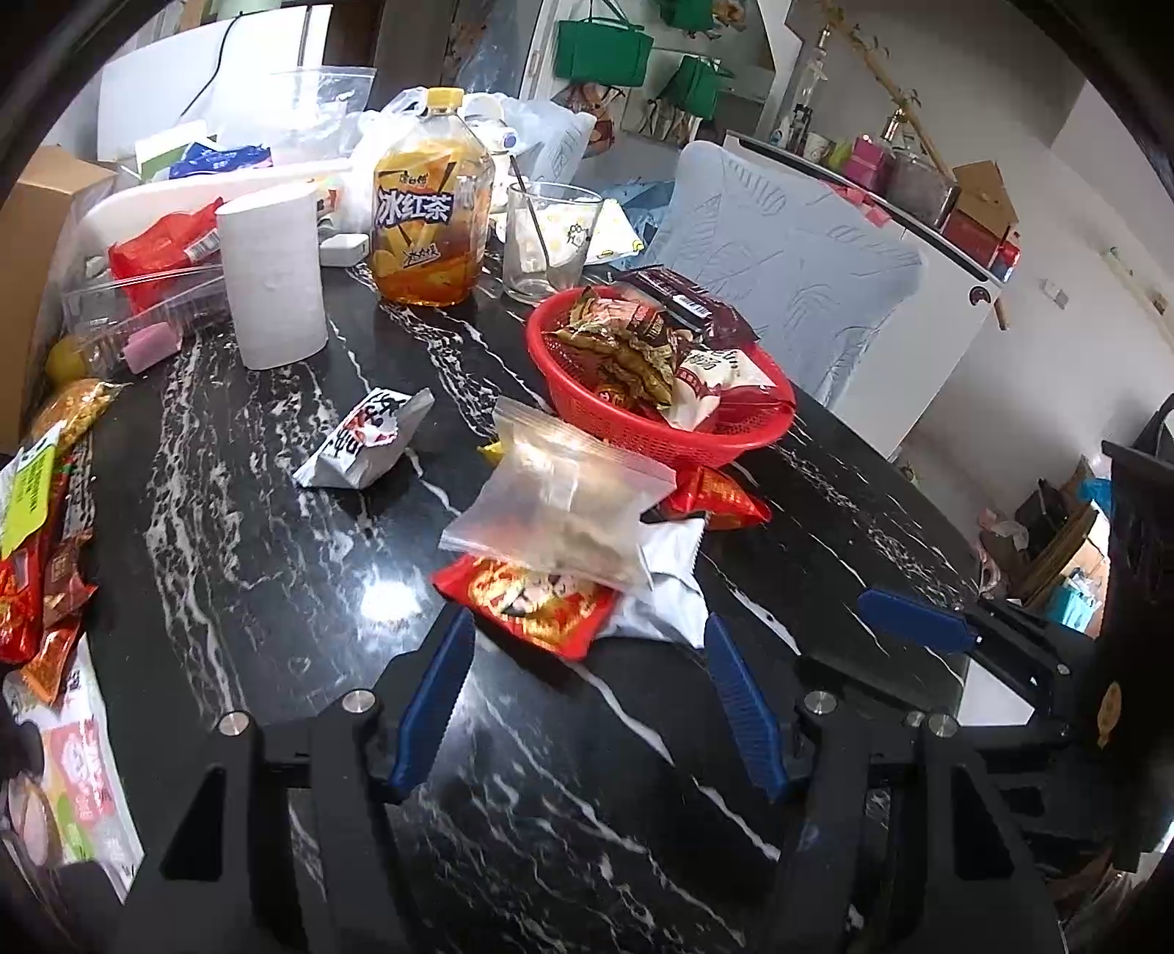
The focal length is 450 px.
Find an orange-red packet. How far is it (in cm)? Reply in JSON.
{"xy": [717, 498], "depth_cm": 23.2}
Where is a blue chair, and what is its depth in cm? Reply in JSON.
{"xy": [778, 271], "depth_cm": 58.4}
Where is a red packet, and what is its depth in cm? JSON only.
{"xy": [535, 602], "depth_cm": 18.0}
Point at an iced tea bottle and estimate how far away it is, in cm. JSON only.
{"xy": [430, 204], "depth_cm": 28.3}
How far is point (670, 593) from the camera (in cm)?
20.0
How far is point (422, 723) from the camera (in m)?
0.075
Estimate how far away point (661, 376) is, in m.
0.259
